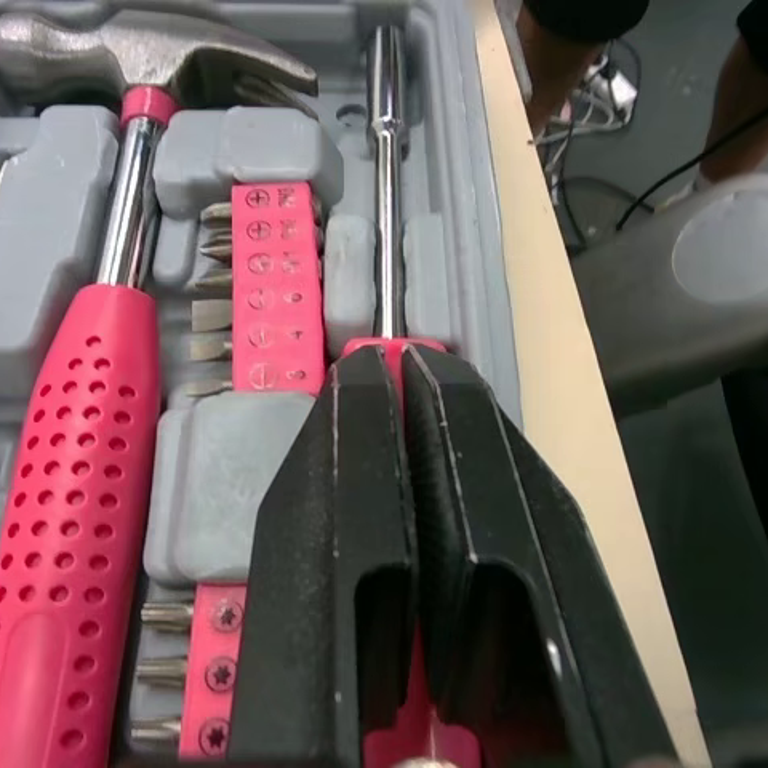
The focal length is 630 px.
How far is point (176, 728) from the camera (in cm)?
9.0
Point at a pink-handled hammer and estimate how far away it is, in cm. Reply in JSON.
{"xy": [106, 402], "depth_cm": 10.3}
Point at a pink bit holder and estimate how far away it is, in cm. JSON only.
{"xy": [256, 272], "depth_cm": 11.7}
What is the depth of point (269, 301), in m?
0.11
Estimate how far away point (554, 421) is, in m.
0.12
